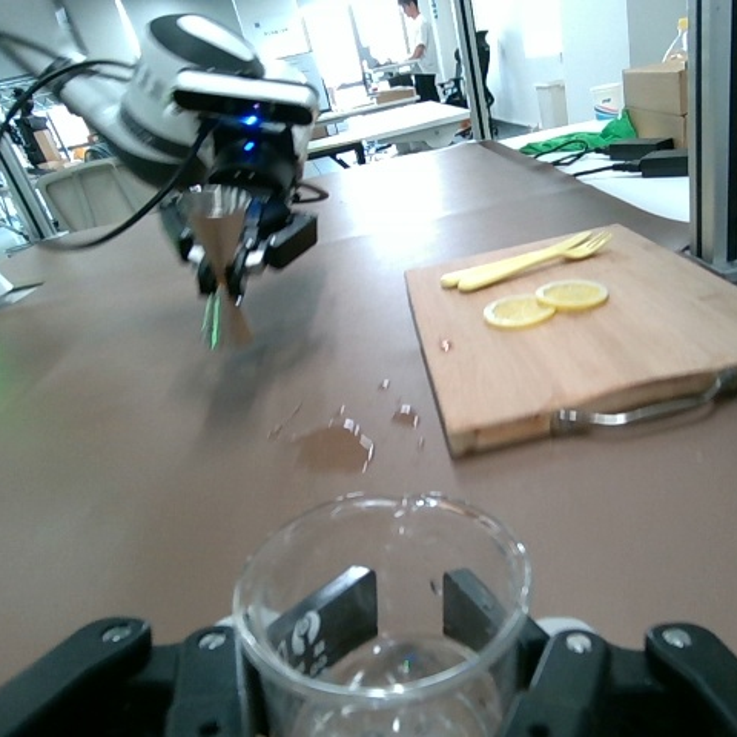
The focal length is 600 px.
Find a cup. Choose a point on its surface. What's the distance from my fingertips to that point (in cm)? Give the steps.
Where the fingertips would meet: at (416, 588), depth ≈ 16.4 cm
Cup: at (381, 605), depth ≈ 14.8 cm
Ahead = object depth - fingertip depth = 14.8 - 16.4 = -1.6 cm
Right of the fingertips ≈ -0.8 cm
Down from the fingertips ≈ -0.1 cm
Straight-line distance = sqrt(ahead^2 + right^2 + down^2) = sqrt((-1.6)^2 + (-0.8)^2 + (-0.1)^2) = 1.8 cm
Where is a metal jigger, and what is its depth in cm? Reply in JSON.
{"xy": [217, 206], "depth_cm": 40.1}
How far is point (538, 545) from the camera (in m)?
0.276
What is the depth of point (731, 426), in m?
0.327
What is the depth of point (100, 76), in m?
0.500
